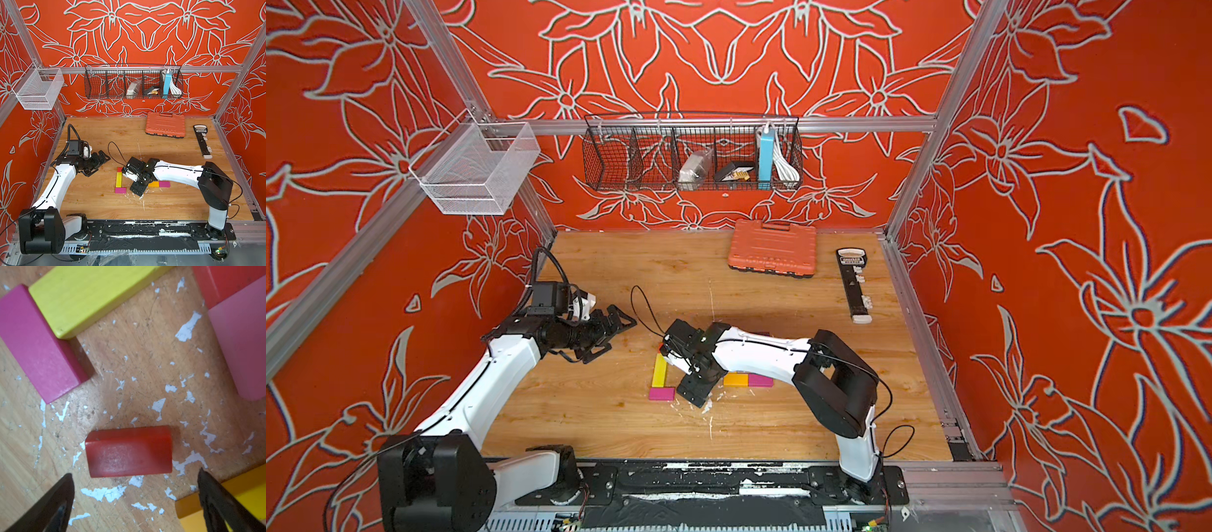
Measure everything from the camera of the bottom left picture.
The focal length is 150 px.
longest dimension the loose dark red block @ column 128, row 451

6.0 cm

